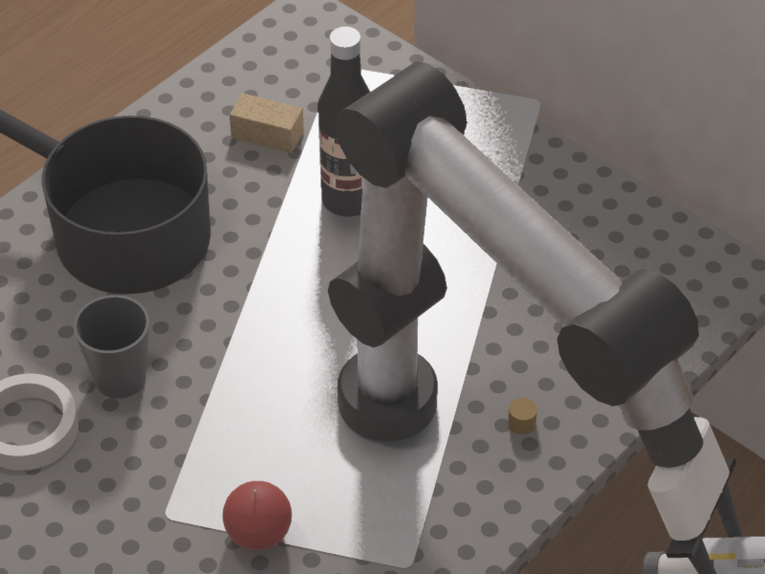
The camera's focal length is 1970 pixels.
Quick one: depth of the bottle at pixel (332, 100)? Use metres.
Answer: 2.00 m
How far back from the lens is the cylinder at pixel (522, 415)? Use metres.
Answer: 1.91 m
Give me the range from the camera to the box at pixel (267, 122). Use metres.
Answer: 2.16 m
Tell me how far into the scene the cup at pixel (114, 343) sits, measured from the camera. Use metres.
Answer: 1.97 m
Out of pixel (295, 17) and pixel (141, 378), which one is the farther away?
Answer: pixel (295, 17)
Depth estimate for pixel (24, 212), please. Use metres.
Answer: 2.12 m
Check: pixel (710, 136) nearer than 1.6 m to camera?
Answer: no
